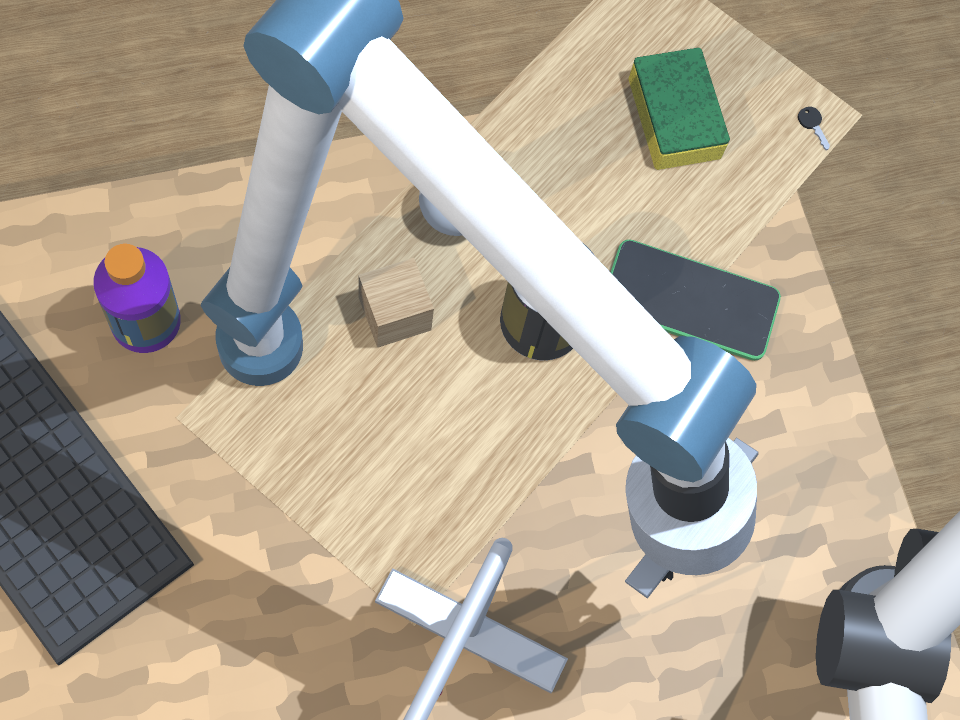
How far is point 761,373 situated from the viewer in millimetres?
1315

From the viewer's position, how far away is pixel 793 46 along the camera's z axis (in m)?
2.459

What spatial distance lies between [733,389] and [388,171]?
62.0 centimetres

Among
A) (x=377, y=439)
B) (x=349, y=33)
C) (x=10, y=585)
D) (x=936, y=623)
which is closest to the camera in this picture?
(x=349, y=33)

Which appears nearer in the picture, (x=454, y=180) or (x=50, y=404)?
(x=454, y=180)

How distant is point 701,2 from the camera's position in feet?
4.743

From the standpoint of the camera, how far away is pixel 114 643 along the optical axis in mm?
1192

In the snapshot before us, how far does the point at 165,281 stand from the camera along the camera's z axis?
1.208 m

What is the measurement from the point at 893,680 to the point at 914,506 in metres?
1.300

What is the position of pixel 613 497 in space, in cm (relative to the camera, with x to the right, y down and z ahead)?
(11.3, 11.7, 126.6)

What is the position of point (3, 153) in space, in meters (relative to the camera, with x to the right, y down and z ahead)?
(-0.730, -0.316, 2.286)

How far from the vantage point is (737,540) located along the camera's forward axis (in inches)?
36.99

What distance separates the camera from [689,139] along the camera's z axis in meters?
1.350

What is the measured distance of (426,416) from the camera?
127.8 centimetres

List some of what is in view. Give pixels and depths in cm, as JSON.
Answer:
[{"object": "phone", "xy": [699, 298], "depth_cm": 132.6}, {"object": "bottle", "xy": [137, 298], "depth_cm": 119.1}]

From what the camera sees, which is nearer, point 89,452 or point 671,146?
point 89,452

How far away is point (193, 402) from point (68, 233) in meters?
0.195

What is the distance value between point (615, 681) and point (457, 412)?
26.1 centimetres
